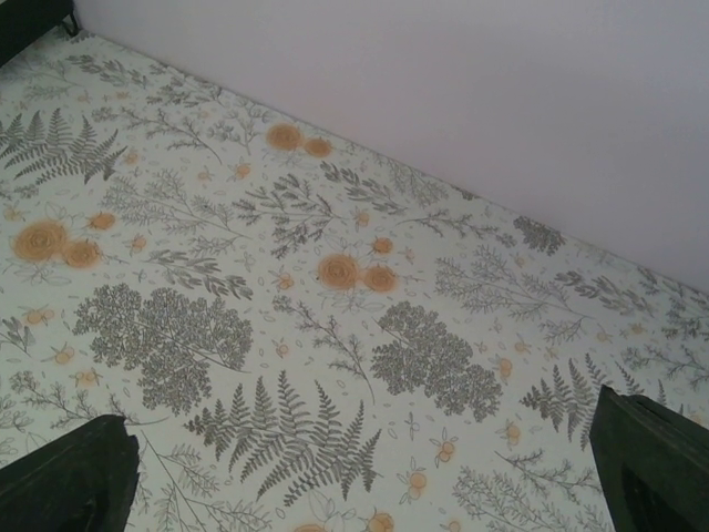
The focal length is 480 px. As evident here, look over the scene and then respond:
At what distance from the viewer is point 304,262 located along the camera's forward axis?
1.521 ft

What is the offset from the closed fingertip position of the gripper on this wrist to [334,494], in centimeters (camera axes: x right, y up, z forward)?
(-1.8, -14.3, 27.1)

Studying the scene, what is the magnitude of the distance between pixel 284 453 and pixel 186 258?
201mm

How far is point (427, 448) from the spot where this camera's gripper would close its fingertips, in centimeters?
32.4

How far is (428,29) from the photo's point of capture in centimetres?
40.0

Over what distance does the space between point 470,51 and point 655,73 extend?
140mm

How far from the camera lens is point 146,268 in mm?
439

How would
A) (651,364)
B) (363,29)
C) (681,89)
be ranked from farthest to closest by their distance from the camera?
(651,364)
(363,29)
(681,89)

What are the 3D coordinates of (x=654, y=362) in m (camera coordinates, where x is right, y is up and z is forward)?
(0.290, -0.094, 0.456)

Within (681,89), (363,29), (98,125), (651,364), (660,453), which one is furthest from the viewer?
(98,125)

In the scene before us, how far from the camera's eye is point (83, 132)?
50.6 cm

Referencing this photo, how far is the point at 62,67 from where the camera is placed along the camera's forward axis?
54.9 centimetres

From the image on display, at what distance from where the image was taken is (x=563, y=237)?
1.704 feet

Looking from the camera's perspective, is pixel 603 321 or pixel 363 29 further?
pixel 603 321

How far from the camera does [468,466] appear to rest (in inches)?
15.33

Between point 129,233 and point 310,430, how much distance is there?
254 millimetres

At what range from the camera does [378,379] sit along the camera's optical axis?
416 mm

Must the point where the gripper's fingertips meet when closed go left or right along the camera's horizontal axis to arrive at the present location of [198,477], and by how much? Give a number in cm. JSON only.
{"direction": "left", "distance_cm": 12.1}

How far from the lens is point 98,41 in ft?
1.893

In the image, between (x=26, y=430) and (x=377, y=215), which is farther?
(x=377, y=215)

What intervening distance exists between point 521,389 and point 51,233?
18.06 inches

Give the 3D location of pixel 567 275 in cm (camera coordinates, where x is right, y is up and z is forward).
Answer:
(22.2, -1.0, 49.4)

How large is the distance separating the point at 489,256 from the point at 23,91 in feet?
1.774

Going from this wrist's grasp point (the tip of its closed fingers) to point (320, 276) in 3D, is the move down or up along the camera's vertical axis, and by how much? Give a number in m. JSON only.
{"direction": "up", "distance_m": 0.025}

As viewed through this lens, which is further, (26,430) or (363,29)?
(363,29)

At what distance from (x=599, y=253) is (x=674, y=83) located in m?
0.205

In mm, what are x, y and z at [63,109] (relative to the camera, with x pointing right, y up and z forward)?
(-320, 172, 519)
